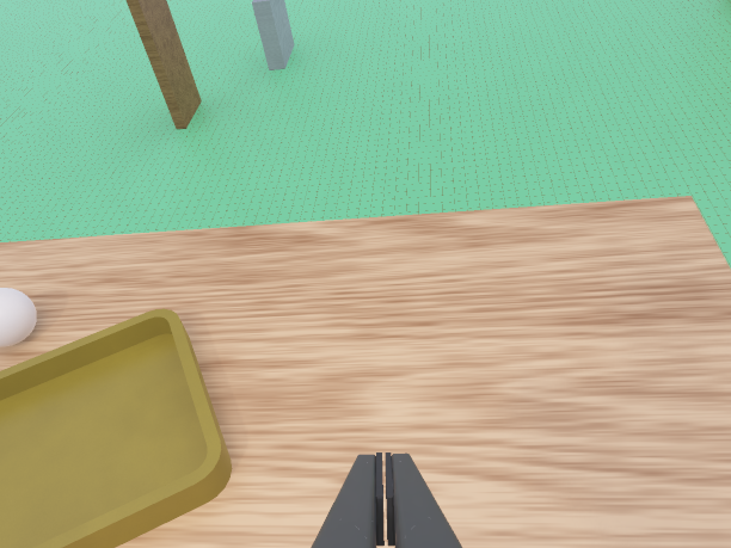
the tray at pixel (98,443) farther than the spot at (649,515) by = 6.9 cm
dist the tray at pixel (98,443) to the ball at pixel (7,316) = 11.8 cm
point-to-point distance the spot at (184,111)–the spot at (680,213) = 247.4 cm
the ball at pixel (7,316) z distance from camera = 39.7 cm
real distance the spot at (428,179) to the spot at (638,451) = 183.0 cm
